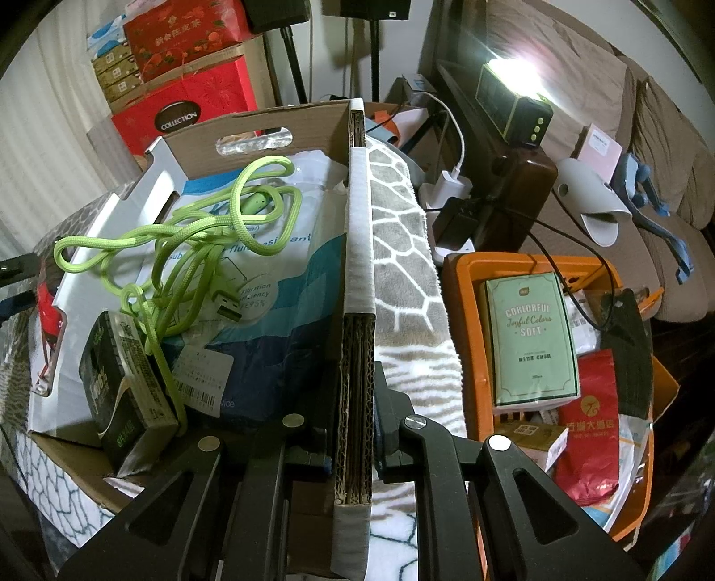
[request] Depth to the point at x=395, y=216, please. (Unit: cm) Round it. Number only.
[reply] 18
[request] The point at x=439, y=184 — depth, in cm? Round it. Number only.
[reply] 38
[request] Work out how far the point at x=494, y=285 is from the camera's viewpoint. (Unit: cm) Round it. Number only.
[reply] 24
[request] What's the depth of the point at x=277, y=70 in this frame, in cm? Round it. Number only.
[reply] 64
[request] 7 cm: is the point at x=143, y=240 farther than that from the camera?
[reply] yes
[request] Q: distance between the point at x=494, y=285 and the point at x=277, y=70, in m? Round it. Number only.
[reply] 0.90
